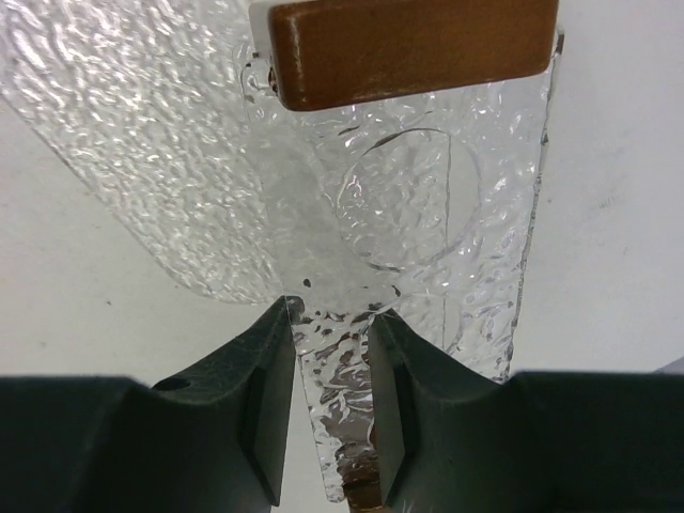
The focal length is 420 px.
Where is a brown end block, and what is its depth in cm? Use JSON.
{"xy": [343, 52], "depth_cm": 8.2}
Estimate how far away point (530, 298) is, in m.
0.324
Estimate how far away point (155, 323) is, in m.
0.270
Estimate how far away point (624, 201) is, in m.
0.290
